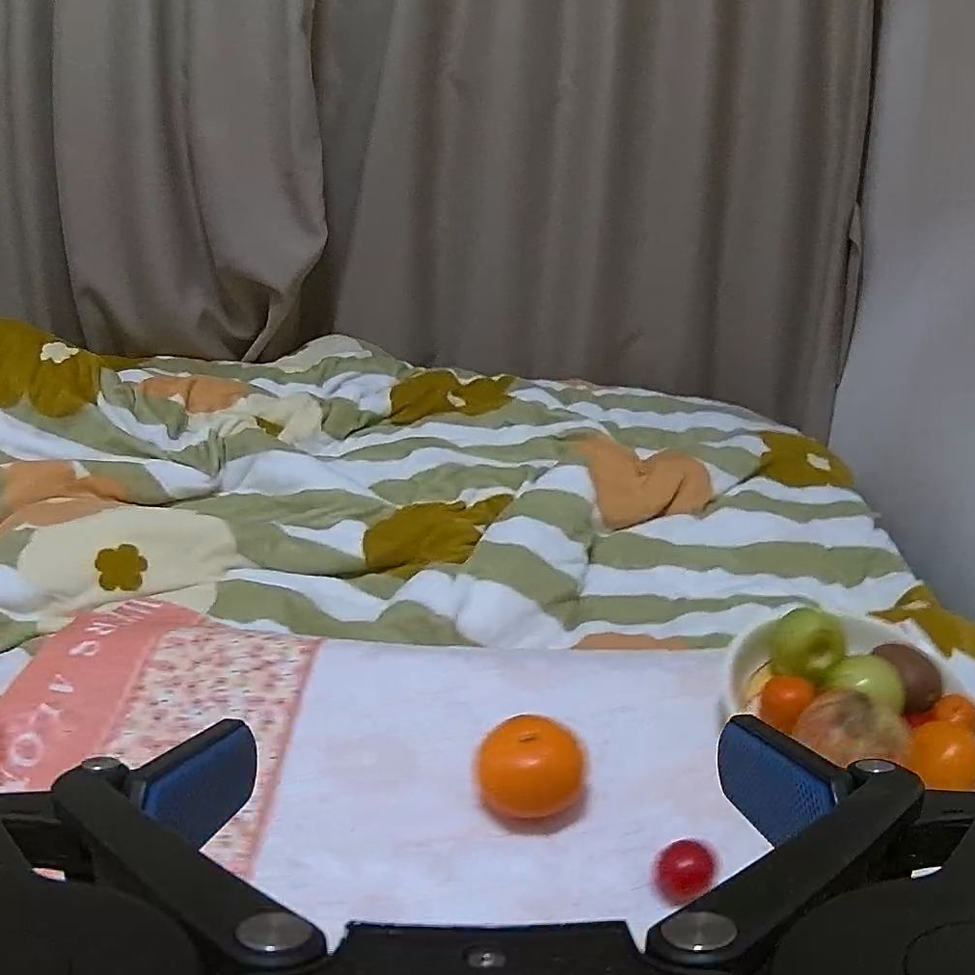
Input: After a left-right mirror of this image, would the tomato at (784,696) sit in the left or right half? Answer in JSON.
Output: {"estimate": "left"}
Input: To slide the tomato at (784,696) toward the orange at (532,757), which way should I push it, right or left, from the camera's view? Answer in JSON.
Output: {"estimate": "left"}
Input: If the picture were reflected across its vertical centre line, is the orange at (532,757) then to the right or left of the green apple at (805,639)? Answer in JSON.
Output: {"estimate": "right"}
